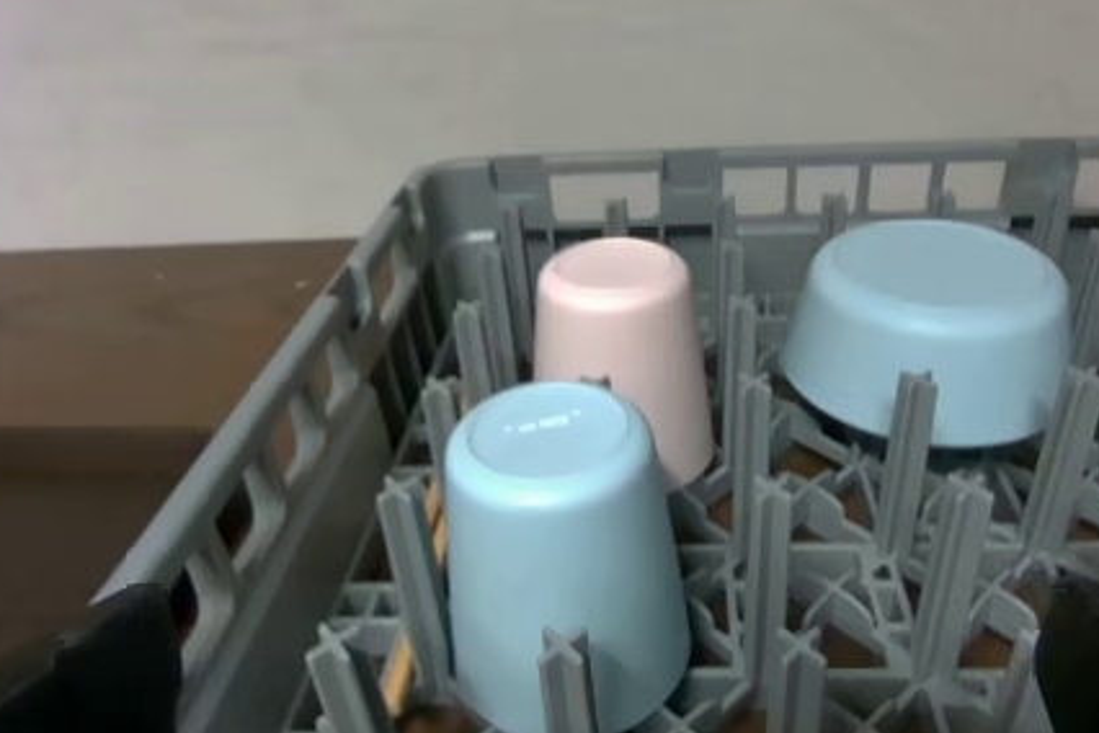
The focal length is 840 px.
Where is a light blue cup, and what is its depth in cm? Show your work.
Position in the image: (558, 561)
Endpoints: (447, 570), (673, 551)
Span in the image = sqrt((673 - 447)^2 + (570 - 551)^2) = 227 px
Physical span: about 6.3 cm
Distance = focal length * physical span / span in the image = 840 * 6.3 / 227 = 23.3 cm
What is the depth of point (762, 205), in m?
0.476
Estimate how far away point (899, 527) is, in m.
0.299
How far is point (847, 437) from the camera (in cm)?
36.1
